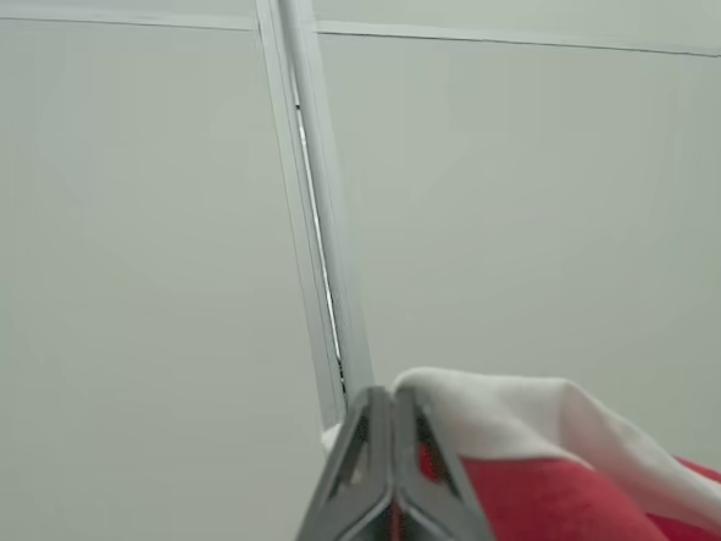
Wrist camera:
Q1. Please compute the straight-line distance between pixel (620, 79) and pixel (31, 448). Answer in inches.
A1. 30.4

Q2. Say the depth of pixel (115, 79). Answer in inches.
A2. 23.2

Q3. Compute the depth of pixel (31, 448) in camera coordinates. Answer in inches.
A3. 20.5

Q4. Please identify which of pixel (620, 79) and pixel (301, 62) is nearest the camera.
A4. pixel (301, 62)

